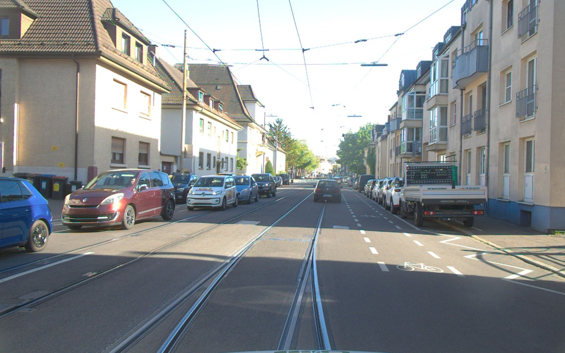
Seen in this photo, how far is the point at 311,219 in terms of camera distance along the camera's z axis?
1739cm

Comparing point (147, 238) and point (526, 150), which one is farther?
point (526, 150)

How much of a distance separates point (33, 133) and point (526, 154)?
2187 centimetres

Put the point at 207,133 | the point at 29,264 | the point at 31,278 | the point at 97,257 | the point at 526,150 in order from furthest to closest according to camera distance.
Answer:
the point at 207,133 → the point at 526,150 → the point at 97,257 → the point at 29,264 → the point at 31,278

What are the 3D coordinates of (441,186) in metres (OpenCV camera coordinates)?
(5.13, 0.31, 15.36)

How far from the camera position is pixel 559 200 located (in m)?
14.5

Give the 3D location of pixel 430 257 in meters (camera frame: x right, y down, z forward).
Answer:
(3.03, 1.58, 9.75)

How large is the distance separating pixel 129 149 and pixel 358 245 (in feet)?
64.7

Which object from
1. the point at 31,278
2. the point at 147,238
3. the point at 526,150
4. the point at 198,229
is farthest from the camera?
the point at 526,150

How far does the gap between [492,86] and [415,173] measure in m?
5.25

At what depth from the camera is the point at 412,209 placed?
19.1 m

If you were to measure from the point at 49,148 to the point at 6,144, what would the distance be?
6.83 ft

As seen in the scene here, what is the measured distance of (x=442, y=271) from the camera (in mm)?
8236

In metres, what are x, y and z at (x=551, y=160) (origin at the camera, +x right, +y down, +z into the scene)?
(8.28, -0.48, 14.60)

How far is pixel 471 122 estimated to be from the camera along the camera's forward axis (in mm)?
22901

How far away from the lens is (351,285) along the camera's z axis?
22.4 feet

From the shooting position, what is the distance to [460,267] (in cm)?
879

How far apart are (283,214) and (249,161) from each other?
4900cm

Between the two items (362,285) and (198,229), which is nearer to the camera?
(362,285)

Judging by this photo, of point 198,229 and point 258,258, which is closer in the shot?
point 258,258

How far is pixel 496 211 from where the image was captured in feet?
63.6

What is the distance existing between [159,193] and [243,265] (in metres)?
7.38

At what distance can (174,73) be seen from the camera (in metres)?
46.0
